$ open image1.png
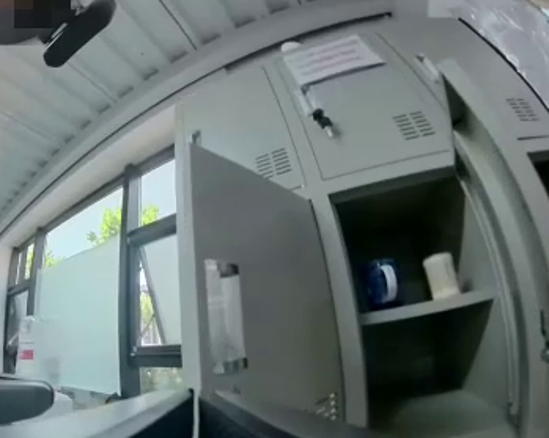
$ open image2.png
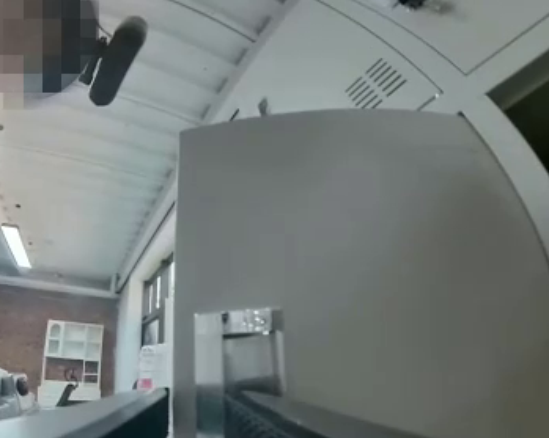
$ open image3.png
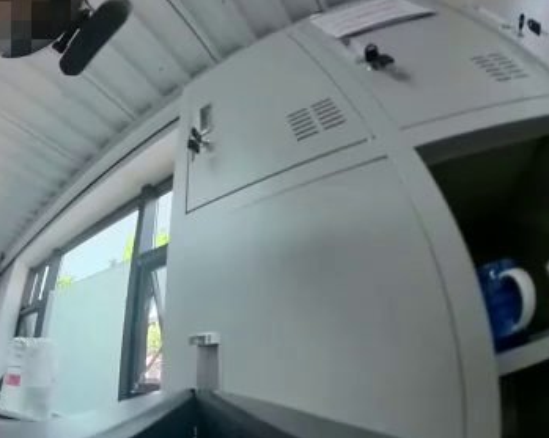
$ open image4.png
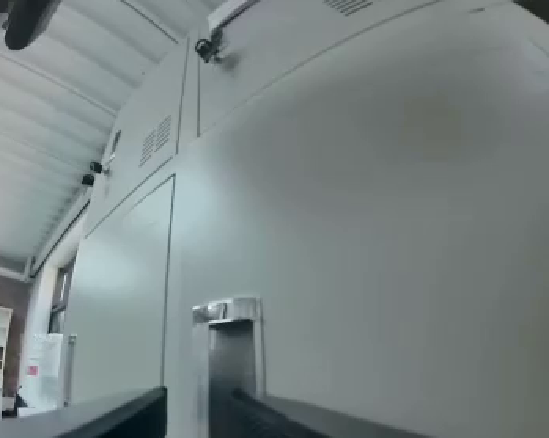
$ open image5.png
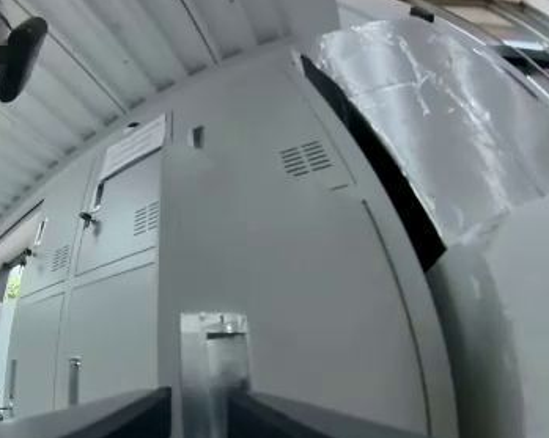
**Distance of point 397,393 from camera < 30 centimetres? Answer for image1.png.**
no

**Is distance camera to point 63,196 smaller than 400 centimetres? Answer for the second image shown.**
yes

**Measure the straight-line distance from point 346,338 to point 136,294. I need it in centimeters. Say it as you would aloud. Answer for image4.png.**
eighteen centimetres

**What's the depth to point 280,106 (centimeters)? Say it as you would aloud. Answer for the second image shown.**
forty-three centimetres

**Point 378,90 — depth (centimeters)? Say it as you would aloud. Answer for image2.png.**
twenty-nine centimetres

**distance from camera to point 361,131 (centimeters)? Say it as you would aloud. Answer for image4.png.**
fourteen centimetres

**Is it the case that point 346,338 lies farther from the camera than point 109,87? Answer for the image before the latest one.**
no

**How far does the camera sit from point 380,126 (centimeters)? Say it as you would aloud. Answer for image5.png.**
forty-one centimetres

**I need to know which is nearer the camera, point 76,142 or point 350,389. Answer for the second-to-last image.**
point 350,389

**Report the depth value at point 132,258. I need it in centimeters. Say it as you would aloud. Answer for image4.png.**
twenty-one centimetres

